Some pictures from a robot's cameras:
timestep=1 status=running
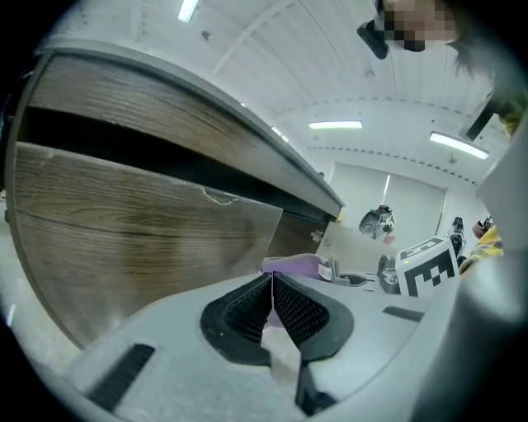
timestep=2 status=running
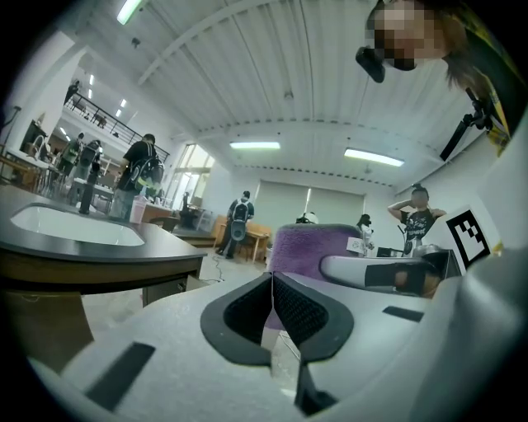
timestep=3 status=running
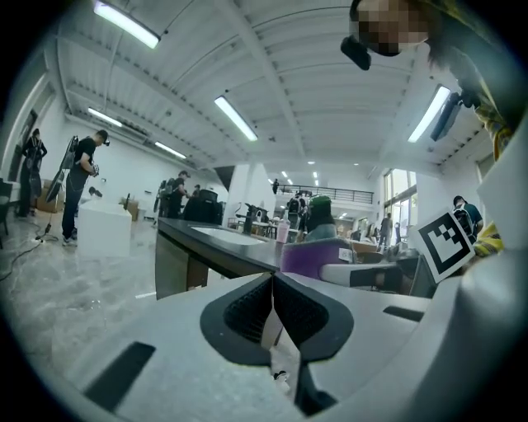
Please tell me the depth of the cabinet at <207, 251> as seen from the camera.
Around 0.419 m

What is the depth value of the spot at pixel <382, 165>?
Around 2.426 m

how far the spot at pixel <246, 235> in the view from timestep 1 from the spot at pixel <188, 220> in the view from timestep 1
Around 0.089 m

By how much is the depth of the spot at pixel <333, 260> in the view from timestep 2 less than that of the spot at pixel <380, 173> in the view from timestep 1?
2.757 m

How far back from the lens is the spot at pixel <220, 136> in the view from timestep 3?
Around 2.919 m

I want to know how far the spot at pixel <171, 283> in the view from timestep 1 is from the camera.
Around 0.123 m

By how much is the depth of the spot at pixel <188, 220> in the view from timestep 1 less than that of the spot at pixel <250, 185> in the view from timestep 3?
3.587 m

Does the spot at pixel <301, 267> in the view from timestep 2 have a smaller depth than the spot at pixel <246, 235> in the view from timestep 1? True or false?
True

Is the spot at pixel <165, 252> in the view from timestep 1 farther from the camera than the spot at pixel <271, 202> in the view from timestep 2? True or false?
False

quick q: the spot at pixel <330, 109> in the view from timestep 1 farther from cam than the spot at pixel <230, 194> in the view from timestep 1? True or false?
True

